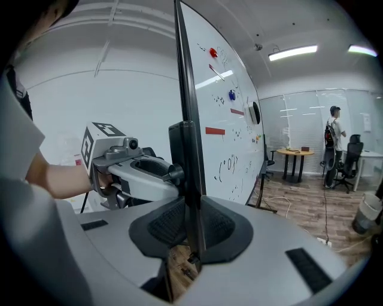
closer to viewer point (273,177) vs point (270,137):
point (273,177)
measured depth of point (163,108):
115.4 cm
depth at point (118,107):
81.8 cm
